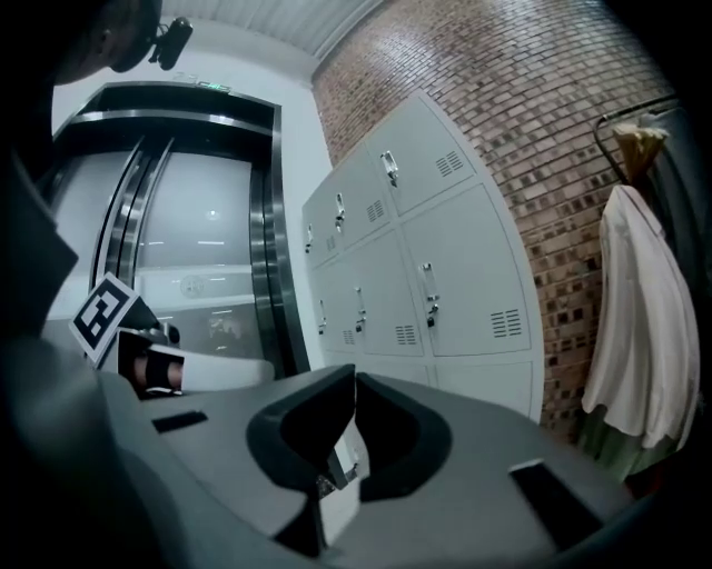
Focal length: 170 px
From the look of it, the point at column 438, row 230 is 0.426 m from the camera.
The distance between the lens and the point at column 275, row 242 is 0.885 m.
The point at column 229, row 200 is at a depth of 0.944 m.
When the point at column 282, row 136 and the point at column 418, row 207 are compared by distance to the camera, the closer is the point at column 418, row 207.
In this image, the point at column 325, row 297 is behind the point at column 375, row 221 by roughly 0.257 m.
The point at column 375, row 221 and the point at column 282, row 136 are 1.446 m apart.
Between the point at column 438, row 230 and the point at column 275, row 242, the distance is 0.828 m.
